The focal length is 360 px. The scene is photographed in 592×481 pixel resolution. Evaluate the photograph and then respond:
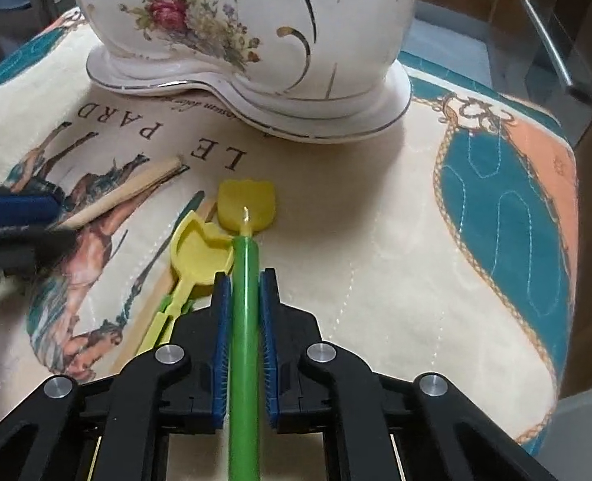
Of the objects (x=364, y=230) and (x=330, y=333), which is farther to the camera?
(x=364, y=230)

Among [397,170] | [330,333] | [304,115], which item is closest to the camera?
[330,333]

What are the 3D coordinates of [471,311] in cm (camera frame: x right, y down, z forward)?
(6.9, 2.9, 13.0)

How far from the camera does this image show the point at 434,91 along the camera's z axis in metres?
0.198

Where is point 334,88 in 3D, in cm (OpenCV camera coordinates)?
(1.6, -5.8, 13.2)

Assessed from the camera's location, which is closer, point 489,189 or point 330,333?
point 330,333

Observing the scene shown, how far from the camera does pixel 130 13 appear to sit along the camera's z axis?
12.2 cm

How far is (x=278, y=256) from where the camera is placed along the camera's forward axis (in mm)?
140

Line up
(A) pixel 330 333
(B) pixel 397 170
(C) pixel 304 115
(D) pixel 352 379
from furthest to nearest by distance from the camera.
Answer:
1. (B) pixel 397 170
2. (C) pixel 304 115
3. (A) pixel 330 333
4. (D) pixel 352 379

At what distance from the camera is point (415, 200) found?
6.19 inches

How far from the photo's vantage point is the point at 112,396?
63 mm

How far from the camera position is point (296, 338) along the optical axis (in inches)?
3.58

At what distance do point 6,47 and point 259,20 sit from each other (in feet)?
2.935

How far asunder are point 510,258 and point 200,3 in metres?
0.167

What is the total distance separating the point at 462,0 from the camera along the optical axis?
1147mm

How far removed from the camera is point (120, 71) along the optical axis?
0.162 m

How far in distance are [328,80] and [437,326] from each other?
100mm

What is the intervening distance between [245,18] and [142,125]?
0.092 meters

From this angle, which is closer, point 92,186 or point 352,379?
point 352,379

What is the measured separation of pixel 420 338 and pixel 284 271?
0.057 meters

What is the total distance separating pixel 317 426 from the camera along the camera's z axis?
7.4 cm

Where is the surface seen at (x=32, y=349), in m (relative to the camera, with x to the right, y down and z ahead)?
(-0.098, 0.046, 0.108)

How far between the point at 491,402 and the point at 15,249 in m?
0.182
